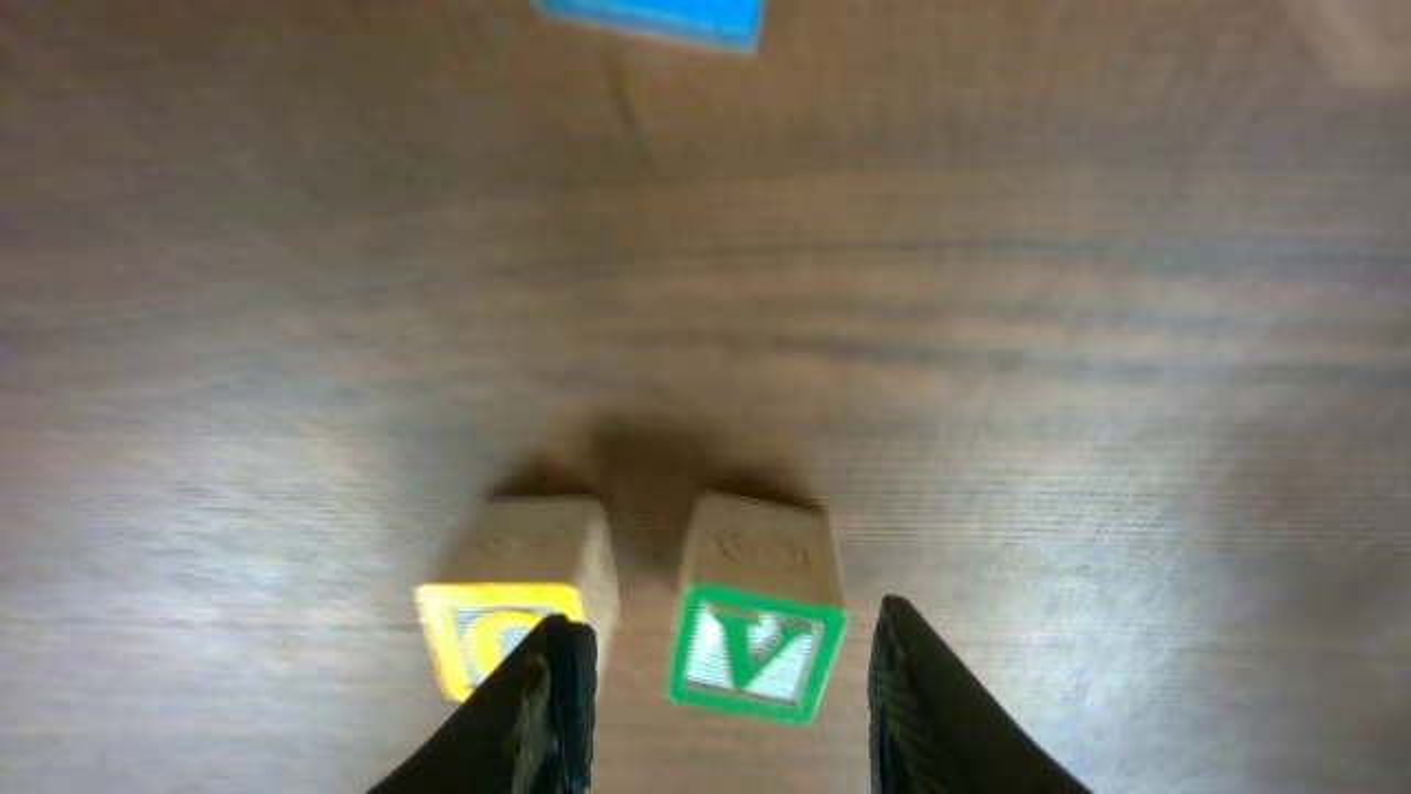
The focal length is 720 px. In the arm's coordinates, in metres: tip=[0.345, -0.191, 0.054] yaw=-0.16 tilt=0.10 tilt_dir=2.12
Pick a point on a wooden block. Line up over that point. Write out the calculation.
Wooden block: at (761, 625)
Going straight down, the gripper lands at: (722, 453)
Error right in the picture ≈ 0.009 m
Error up in the picture ≈ -0.019 m
Picture right, in the arm's axes = (cos(yaw), sin(yaw)) = (cos(-0.16), sin(-0.16)) = (0.987, -0.159)
Picture up, in the arm's axes = (-sin(yaw), cos(yaw)) = (0.159, 0.987)
Move = error right · picture right + error up · picture up = 0.009 · (0.987, -0.159) + (-0.019) · (0.159, 0.987) = (0.006, -0.020) m
Target = tip + move = (0.345, -0.191) + (0.006, -0.020) = (0.351, -0.211) m
Length of the move = √(0.006² + (-0.020)²) = 0.021 m
Already lined up (within 0.02 m)? 0.021 ≥ 0.02, so no
